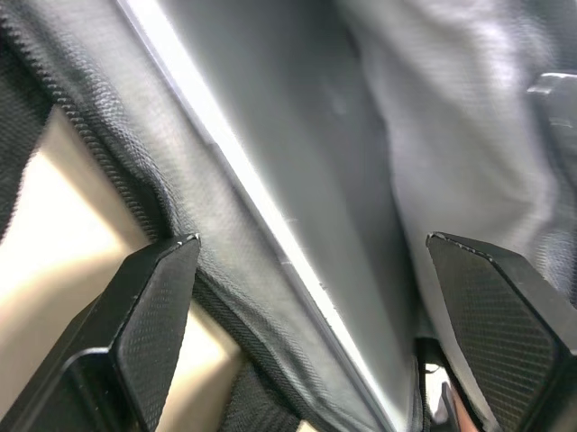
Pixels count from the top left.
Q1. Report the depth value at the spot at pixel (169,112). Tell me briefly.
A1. The spot at pixel (169,112) has a depth from the camera of 92 millimetres.

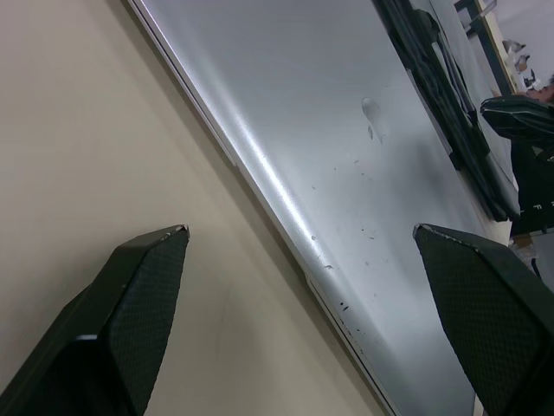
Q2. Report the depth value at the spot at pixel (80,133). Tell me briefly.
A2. The spot at pixel (80,133) has a depth from the camera of 89 millimetres.

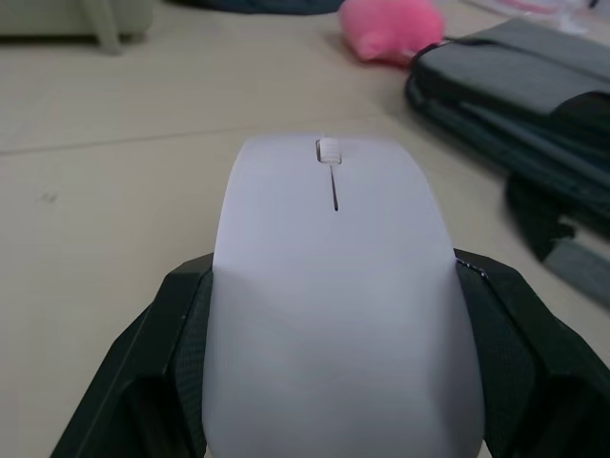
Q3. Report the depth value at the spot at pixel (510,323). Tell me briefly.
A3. The spot at pixel (510,323) has a depth from the camera of 65 millimetres.

